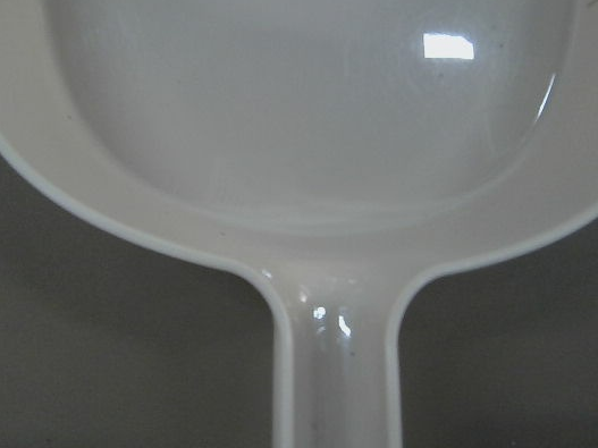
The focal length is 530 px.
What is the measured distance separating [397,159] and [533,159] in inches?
1.90

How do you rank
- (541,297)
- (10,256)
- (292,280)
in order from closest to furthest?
(292,280) → (10,256) → (541,297)

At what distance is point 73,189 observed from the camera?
149 millimetres

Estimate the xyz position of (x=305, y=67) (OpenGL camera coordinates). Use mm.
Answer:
(3, 59, -199)

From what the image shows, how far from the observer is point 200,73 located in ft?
0.643

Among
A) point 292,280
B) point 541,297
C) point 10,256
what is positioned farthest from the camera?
point 541,297

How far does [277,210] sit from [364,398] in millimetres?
79

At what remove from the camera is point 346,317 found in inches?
5.81

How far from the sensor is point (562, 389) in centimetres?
21.0

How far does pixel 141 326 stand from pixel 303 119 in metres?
0.097

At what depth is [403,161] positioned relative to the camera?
0.199m

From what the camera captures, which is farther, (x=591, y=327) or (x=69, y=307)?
(x=591, y=327)

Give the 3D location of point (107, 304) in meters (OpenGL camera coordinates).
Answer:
(-0.070, -0.029, -0.191)

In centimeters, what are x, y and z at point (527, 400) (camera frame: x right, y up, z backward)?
(8.9, -6.9, -20.8)

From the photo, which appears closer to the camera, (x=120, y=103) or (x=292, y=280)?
(x=292, y=280)

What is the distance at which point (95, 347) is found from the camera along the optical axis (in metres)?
0.191

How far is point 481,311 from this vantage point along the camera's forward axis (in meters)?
0.205

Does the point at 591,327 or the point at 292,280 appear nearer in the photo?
the point at 292,280

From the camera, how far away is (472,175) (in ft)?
0.652

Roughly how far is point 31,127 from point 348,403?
123 mm

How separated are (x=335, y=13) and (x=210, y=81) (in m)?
0.054

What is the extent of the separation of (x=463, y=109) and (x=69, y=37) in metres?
0.148

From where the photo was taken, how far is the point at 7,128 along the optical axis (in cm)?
14.7
